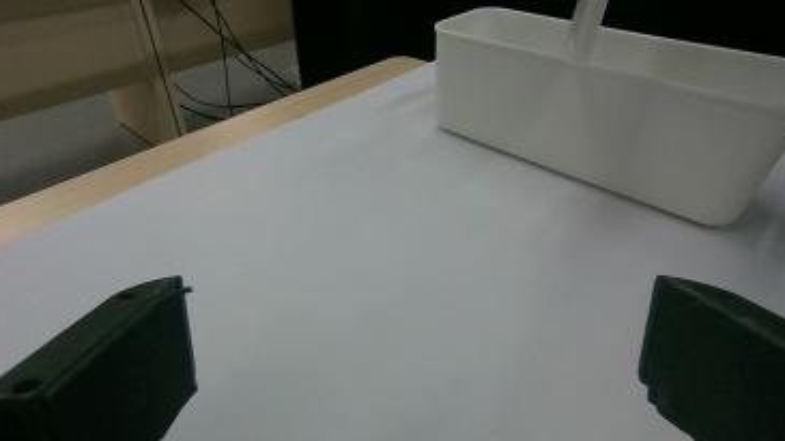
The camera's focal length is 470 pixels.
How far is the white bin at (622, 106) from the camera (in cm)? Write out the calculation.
Real size ≈ 26.2 cm
Opposite edges: (435, 47), (783, 151)
Apparent size = √((783 − 435)² + (151 − 47)²) = 363 px
Distance = focal length × real size / apparent size = 470 × 26.2 / 363 = 33.9 cm
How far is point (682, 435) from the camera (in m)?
0.221
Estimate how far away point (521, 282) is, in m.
0.301
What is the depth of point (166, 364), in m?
0.079
